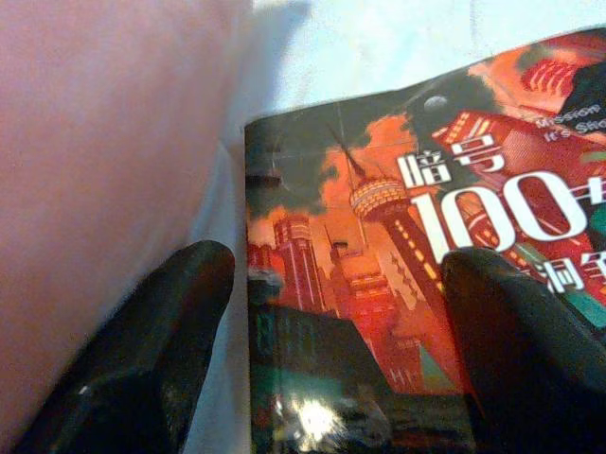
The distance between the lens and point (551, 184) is 10.9 cm.
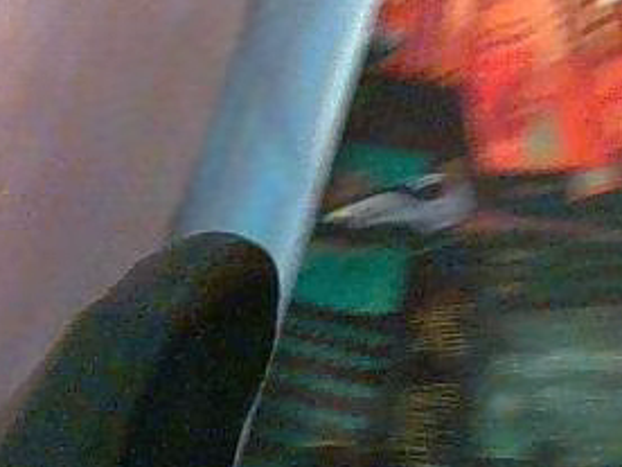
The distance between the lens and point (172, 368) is 7.6 cm.
